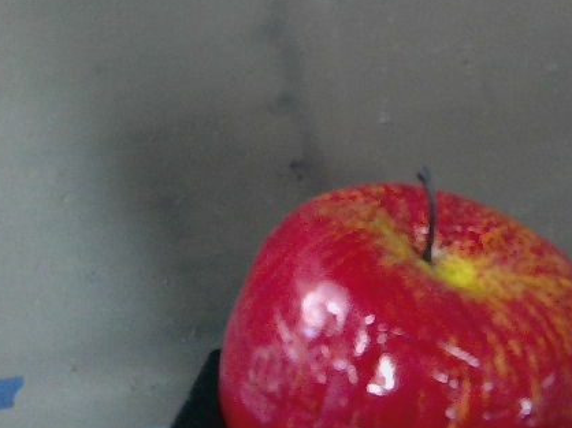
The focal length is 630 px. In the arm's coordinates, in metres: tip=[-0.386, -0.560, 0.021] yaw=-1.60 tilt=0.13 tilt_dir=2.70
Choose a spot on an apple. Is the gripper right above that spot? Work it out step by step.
Apple: at (407, 326)
Where the gripper would land: (405, 315)
Gap right in the image ≈ -0.001 m
Gap up in the image ≈ 0.035 m
Image right, in the arm's axes = (cos(yaw), sin(yaw)) = (cos(-1.60), sin(-1.60)) = (-0.029, -1.000)
Image up, in the arm's axes = (-sin(yaw), cos(yaw)) = (1.000, -0.029)
Move = gap right × image right + gap up × image up = -0.001 × (-0.029, -1.000) + 0.035 × (1.000, -0.029) = (0.035, 0.000) m
Goal = tip + move = (-0.386, -0.560) + (0.035, 0.000) = (-0.351, -0.560) m
Length of the move = √(0.035² + 0.000²) = 0.035 m
Lined up (within 0.02 m)? 0.035 ≥ 0.02, so no
